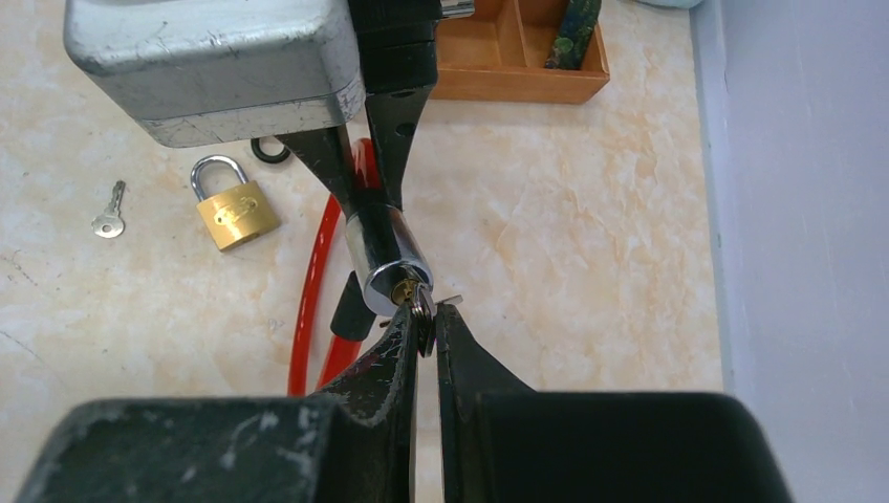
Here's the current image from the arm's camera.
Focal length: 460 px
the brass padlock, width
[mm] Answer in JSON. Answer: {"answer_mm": 46}
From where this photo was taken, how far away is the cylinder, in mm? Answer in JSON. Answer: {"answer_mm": 148}
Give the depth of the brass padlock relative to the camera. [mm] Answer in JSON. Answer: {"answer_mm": 340}
